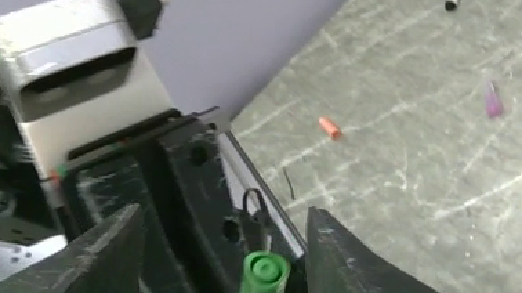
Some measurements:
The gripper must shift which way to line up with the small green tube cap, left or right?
Right, as far as I can tell.
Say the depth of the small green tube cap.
Approximately 145 mm.
